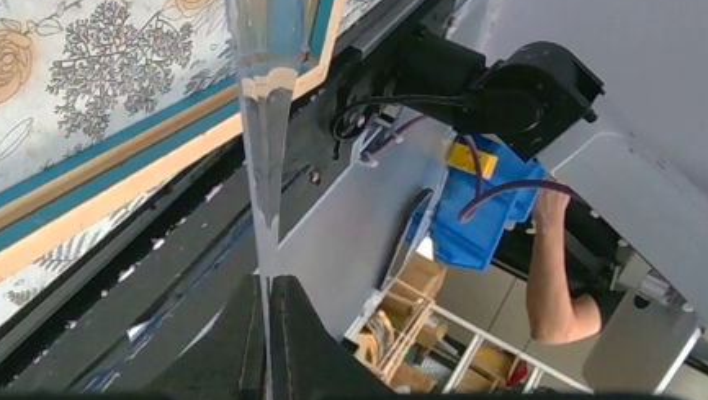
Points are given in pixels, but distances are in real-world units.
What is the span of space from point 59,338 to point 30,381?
0.023 m

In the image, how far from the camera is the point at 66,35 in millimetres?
240

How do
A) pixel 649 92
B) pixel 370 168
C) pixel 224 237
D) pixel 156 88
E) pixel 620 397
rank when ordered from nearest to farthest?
1. pixel 620 397
2. pixel 156 88
3. pixel 224 237
4. pixel 370 168
5. pixel 649 92

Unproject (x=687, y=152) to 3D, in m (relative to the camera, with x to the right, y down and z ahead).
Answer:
(0.389, -0.056, 0.867)

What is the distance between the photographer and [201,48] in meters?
0.323

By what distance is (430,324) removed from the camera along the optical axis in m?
4.415

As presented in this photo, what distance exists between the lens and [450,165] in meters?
1.038

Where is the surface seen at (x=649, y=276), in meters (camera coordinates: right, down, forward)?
(0.440, 0.115, 1.103)

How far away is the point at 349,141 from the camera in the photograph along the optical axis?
563 millimetres

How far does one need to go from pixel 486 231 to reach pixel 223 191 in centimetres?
77.4

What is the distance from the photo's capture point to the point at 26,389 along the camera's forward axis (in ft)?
1.030

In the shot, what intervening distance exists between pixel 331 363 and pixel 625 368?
115.9 centimetres

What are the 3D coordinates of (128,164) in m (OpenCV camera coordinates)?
(-0.097, -0.015, 0.294)

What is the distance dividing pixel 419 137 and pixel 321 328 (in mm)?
703

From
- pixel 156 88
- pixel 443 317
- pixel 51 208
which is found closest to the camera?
pixel 51 208

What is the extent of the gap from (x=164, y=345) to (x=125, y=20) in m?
0.230

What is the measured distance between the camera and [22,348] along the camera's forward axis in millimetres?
301

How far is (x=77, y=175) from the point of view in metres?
0.273

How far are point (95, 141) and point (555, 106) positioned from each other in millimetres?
345

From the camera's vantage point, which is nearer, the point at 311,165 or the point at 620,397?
the point at 620,397

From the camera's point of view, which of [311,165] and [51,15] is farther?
[311,165]

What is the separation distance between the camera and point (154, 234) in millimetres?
364

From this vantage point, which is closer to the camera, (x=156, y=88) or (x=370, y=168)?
(x=156, y=88)
